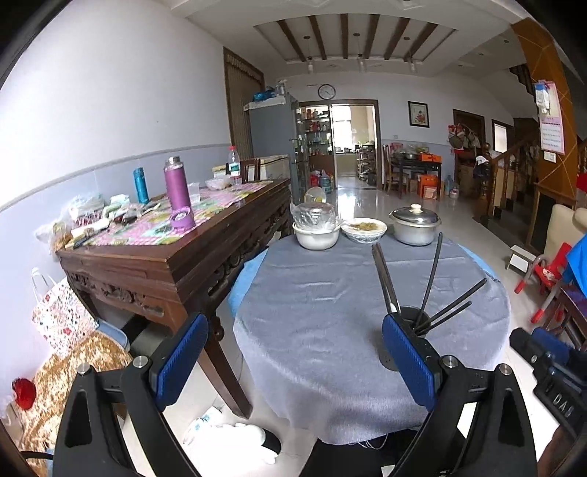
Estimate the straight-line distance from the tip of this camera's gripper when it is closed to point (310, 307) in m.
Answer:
0.421

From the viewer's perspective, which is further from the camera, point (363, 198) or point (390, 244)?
point (363, 198)

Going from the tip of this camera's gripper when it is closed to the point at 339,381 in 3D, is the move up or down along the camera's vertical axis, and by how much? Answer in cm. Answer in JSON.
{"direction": "down", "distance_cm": 19.3}

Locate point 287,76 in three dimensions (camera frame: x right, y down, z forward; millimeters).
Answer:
(-126, -3728, 3705)

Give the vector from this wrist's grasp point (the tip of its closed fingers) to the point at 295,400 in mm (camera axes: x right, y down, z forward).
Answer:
(5, 243, 226)

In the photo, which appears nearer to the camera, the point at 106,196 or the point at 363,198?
the point at 106,196

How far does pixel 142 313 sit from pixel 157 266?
0.258 metres

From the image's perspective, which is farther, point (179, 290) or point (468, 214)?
point (468, 214)

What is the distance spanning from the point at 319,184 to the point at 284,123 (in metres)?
1.844

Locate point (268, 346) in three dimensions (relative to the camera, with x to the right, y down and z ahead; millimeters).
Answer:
(-50, 195, 438)

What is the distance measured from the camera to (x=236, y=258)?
71.4 cm

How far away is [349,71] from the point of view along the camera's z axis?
3.523 m

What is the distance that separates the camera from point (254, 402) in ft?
2.685

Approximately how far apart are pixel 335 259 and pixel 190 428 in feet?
2.784

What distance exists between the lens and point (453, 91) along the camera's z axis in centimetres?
304.1

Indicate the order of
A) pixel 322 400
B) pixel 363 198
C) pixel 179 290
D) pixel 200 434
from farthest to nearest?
1. pixel 363 198
2. pixel 200 434
3. pixel 179 290
4. pixel 322 400

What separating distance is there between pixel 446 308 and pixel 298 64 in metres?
4.673

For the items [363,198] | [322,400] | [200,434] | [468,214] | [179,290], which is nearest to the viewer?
[322,400]

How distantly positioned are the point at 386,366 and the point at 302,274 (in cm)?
38.2

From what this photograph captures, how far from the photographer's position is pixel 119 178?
106.1cm

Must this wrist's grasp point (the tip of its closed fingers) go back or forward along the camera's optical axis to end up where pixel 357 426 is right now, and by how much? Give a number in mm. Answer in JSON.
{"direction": "forward", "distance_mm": 155}

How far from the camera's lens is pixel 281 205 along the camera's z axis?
112.1 cm

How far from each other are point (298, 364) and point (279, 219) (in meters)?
0.822

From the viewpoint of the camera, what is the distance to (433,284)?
1.814ft

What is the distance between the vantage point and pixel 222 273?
2.026ft

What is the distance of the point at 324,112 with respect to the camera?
4.194 meters

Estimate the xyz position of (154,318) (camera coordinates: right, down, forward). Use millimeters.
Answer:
(-387, 185, 524)
